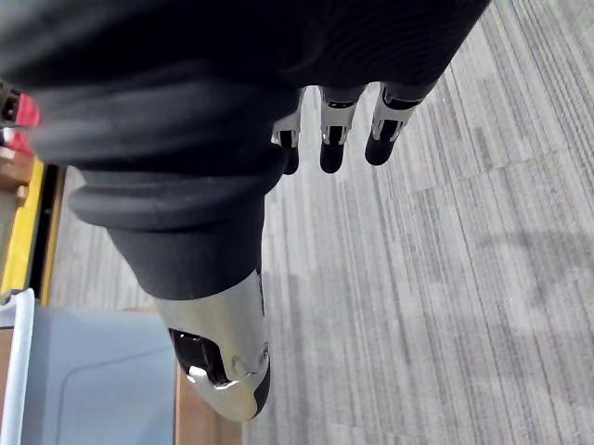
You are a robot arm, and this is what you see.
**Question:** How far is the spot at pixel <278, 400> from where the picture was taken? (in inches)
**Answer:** Around 28.6 inches.

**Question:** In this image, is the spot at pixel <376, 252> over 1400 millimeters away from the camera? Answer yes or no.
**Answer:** No.

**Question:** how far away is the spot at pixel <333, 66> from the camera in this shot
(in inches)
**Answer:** Around 2.5 inches.

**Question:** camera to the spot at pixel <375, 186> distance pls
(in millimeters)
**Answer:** Around 655 millimeters.

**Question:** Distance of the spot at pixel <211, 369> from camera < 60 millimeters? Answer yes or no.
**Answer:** No.

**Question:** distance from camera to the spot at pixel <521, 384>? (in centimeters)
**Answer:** Around 45.2 centimeters.

